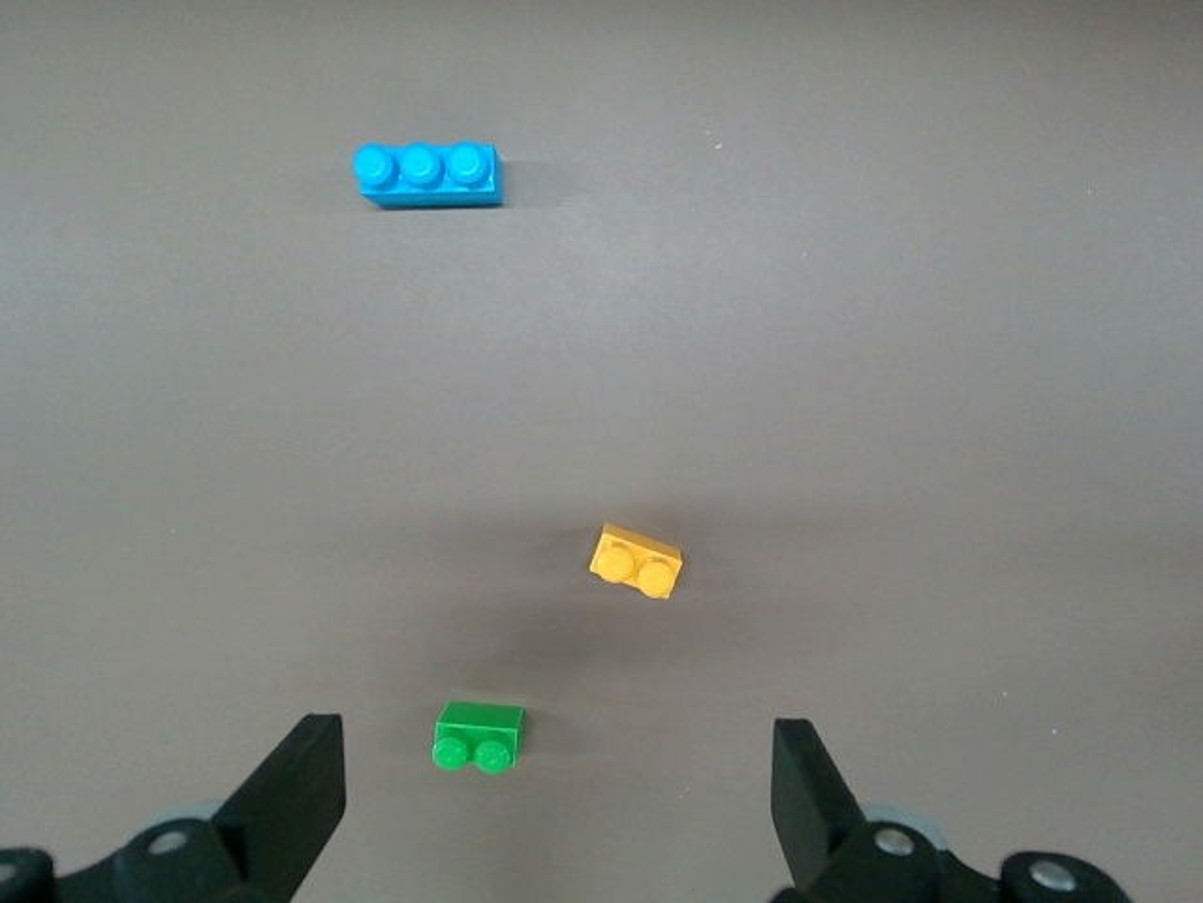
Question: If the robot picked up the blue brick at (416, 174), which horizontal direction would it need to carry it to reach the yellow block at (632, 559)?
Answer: right

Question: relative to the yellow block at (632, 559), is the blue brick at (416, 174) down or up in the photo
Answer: up

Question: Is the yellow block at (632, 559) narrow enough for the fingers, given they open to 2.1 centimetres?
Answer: nope

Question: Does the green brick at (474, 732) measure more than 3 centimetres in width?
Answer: yep

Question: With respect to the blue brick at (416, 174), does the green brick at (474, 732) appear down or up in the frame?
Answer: down

